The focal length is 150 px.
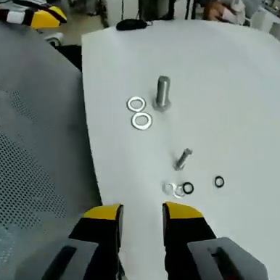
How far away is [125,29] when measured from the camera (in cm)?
44.5

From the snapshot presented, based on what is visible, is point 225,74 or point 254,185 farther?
point 225,74

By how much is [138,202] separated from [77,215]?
102mm

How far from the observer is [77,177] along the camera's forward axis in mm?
241

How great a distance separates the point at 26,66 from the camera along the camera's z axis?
0.181m

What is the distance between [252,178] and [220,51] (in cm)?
39.3

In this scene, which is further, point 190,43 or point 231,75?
point 190,43

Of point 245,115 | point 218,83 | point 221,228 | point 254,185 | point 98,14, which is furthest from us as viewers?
point 98,14

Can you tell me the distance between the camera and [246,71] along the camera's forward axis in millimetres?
345

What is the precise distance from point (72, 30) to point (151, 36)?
11.121ft

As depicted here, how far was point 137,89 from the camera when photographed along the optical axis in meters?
0.304

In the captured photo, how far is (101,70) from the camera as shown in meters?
0.339

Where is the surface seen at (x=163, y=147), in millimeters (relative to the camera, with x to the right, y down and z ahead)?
(38, 12, 246)

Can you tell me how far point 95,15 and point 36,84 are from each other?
4.269m

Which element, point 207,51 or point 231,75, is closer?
point 231,75

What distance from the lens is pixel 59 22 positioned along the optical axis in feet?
0.521

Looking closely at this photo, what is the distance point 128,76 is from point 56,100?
16.6cm

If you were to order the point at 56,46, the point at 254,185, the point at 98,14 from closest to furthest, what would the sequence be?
the point at 254,185 → the point at 56,46 → the point at 98,14

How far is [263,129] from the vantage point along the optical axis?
25.8 centimetres

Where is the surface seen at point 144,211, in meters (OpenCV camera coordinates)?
(0.007, 0.102, 0.203)

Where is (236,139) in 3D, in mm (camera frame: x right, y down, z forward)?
(182, 0, 249)

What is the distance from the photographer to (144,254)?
174 mm

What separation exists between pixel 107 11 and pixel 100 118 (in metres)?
2.401
